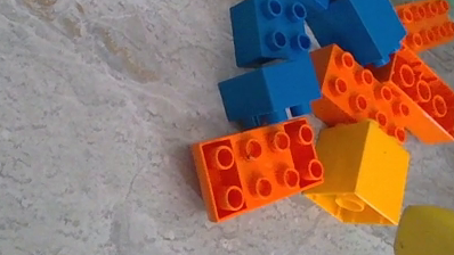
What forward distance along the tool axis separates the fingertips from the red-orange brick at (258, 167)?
8.3 centimetres
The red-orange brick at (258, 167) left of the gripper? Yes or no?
no
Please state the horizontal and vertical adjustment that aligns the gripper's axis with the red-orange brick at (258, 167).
right 3.7 centimetres and down 5.0 centimetres
